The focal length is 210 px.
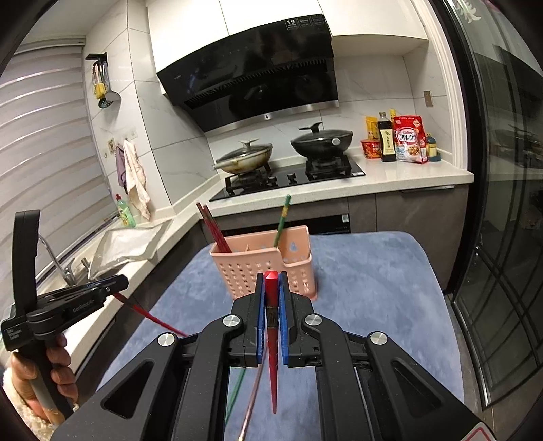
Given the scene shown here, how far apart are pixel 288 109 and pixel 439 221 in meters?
1.033

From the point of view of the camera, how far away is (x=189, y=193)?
3.707 feet

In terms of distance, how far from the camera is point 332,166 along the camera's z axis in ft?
3.277

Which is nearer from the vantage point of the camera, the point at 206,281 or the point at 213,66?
the point at 206,281

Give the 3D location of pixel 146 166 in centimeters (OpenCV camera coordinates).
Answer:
(-64.3, -31.3, 89.4)

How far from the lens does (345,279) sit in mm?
444

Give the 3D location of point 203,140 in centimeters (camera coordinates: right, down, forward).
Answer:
(-48.1, -60.3, 131.1)

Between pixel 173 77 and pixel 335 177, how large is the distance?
999 millimetres

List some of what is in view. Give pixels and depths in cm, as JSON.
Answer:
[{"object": "green chopstick", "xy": [234, 397], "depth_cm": 25.4}, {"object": "brown chopstick", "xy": [251, 407], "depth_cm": 23.5}]

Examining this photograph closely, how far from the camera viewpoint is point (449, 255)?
83.0cm

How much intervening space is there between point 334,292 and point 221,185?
109.8cm

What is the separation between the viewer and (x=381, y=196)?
77.1 cm

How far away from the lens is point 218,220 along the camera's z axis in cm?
96.8

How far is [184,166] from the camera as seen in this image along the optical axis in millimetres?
1107

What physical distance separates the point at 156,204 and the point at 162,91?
0.654m

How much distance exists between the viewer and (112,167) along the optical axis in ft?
3.059

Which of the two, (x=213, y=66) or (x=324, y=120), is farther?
(x=324, y=120)

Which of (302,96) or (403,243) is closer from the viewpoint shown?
(403,243)
